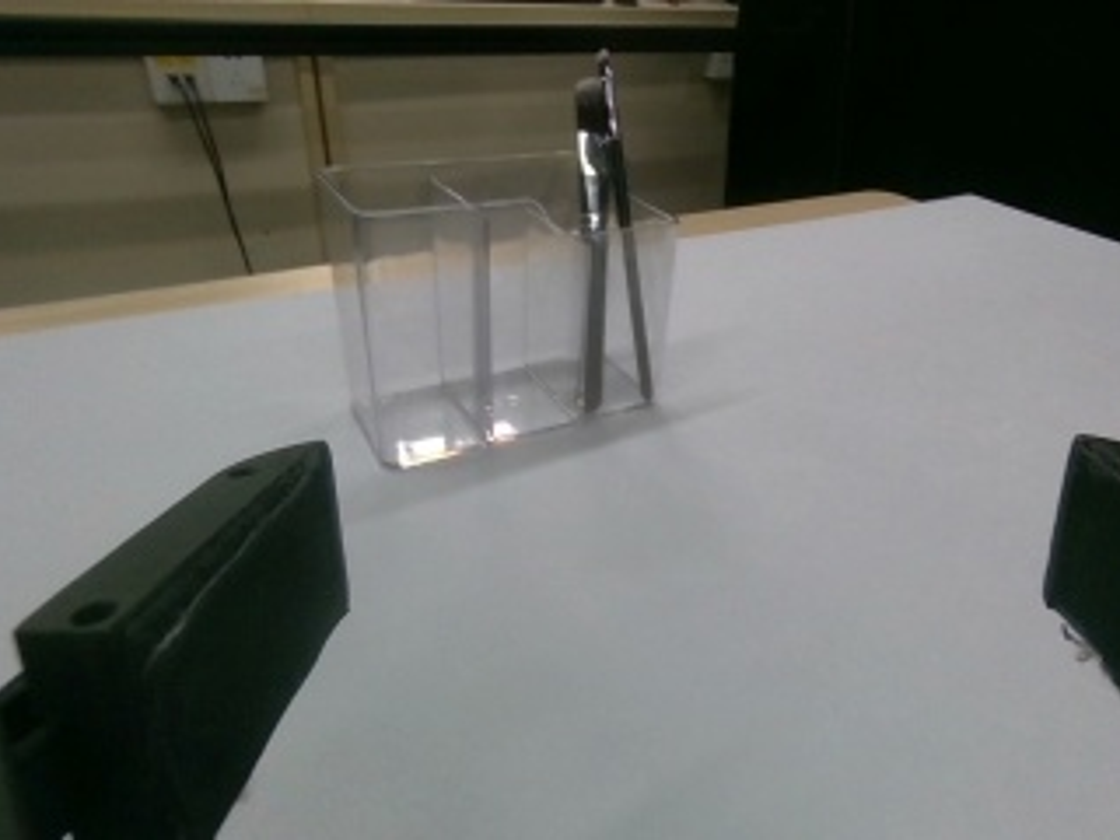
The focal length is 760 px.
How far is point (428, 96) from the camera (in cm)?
147.2
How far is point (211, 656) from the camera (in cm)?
6.4
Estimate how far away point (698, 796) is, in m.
0.188
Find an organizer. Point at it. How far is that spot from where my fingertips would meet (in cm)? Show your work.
Where the fingertips would meet: at (685, 470), depth ~ 11.4 cm
Organizer: at (502, 306), depth ~ 28.0 cm
Ahead = object depth - fingertip depth = 28.0 - 11.4 = 16.6 cm
Right of the fingertips ~ -5.3 cm
Down from the fingertips ~ -4.9 cm
Straight-line distance = sqrt(ahead**2 + right**2 + down**2) = sqrt(16.6**2 + (-5.3)**2 + (-4.9)**2) = 18.1 cm
